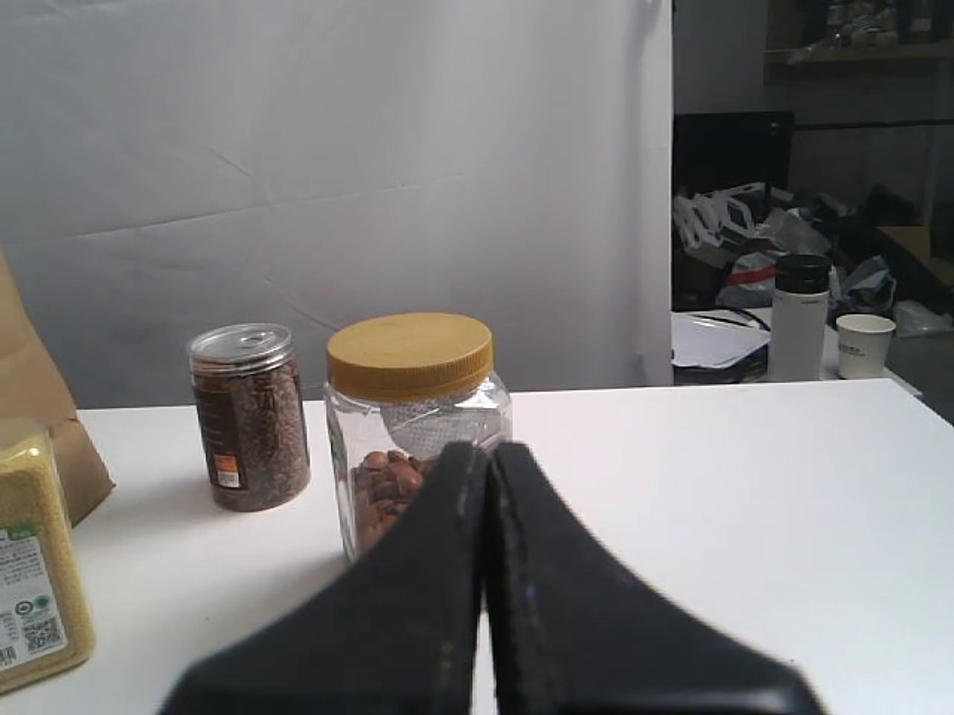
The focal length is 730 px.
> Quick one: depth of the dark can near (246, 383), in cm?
51.1 cm
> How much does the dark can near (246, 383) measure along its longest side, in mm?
138 mm
